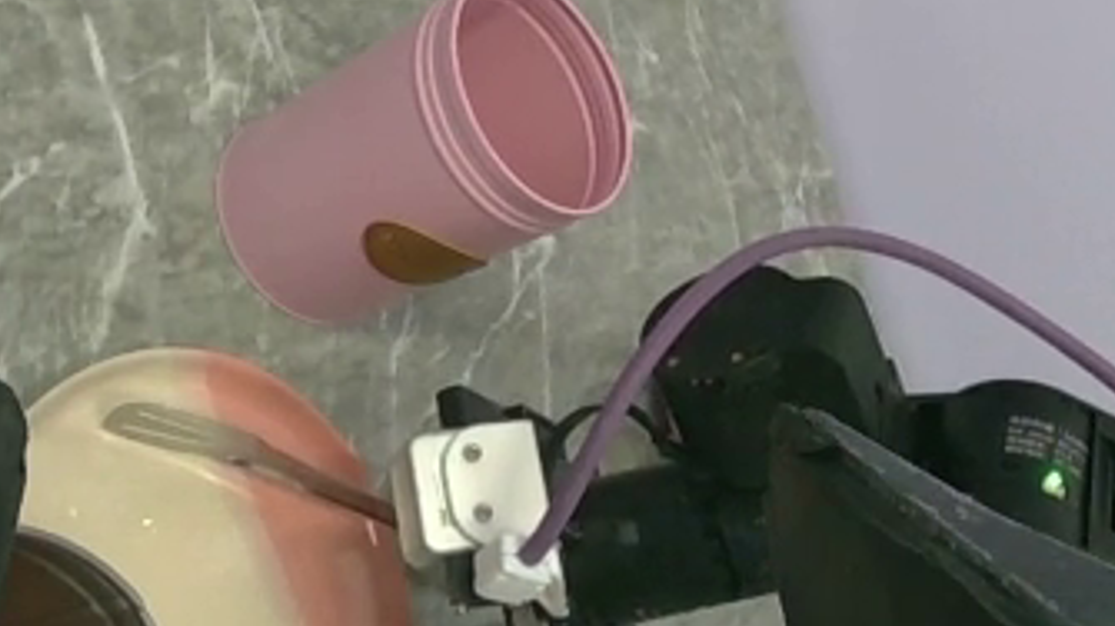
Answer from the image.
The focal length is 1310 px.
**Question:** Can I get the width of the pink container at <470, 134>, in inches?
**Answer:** 3.8 inches wide.

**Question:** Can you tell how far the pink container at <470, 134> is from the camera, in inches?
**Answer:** The camera is 19.1 inches from the pink container at <470, 134>.

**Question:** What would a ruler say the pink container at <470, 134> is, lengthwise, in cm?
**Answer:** Best guess, 18.4 centimeters.

